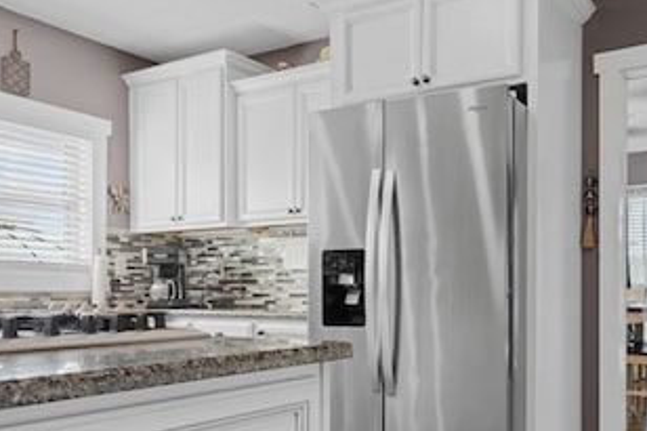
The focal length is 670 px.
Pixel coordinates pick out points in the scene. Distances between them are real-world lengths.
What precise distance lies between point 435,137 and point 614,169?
969 millimetres

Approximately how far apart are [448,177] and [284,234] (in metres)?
2.10

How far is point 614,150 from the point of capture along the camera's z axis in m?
2.97

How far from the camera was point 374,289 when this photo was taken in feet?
8.87

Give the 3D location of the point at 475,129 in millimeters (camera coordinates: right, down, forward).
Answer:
(580, -323, 2520)

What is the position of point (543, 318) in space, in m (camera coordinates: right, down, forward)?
(0.88, 0.41, 2.56)

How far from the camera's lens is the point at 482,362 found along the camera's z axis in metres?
2.45

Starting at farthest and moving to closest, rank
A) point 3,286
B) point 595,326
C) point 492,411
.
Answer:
point 3,286, point 595,326, point 492,411

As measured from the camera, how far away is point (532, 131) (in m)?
2.59

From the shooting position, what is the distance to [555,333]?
269cm

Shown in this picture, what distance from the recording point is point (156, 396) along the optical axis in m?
1.01

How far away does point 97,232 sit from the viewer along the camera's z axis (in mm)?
4532

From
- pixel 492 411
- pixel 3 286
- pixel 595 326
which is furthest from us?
pixel 3 286

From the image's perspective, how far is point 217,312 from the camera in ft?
12.7

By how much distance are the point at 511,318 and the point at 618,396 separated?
0.90 m

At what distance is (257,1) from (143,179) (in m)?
1.47

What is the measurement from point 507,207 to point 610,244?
828 mm

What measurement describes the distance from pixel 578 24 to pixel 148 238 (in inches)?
124

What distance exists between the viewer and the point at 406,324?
264 centimetres

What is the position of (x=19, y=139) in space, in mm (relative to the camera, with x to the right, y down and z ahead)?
(-1648, -395, 4257)

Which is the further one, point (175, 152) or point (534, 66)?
point (175, 152)

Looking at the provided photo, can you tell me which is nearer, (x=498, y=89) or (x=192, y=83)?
(x=498, y=89)
